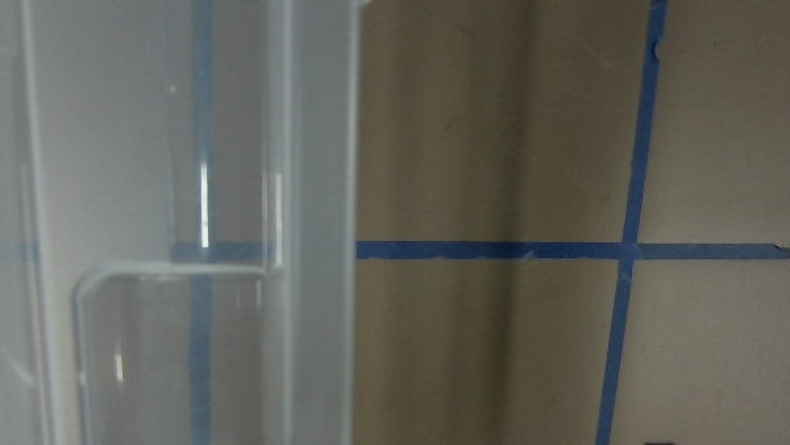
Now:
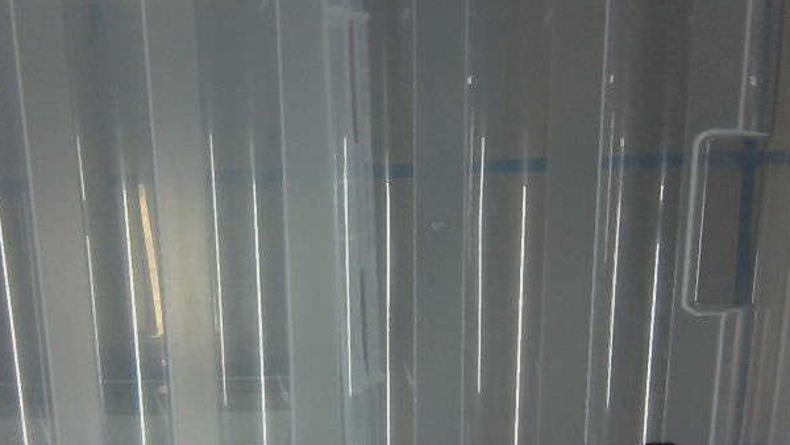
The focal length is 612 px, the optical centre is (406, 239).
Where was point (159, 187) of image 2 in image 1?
out of view
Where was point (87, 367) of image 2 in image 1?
out of view
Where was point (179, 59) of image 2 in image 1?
out of view
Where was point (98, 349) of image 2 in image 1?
out of view
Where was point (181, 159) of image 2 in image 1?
out of view
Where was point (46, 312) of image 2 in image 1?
out of view
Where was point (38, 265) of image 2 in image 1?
out of view
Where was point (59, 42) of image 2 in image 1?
out of view
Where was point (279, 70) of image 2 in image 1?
out of view
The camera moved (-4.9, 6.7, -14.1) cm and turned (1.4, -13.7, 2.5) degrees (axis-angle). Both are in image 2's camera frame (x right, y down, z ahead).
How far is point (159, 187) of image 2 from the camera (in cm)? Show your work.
In image 1: out of view, so can't triangulate
Depth ≈ 29.2 cm
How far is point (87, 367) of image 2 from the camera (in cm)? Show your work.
In image 1: out of view, so can't triangulate
Depth ≈ 30.8 cm
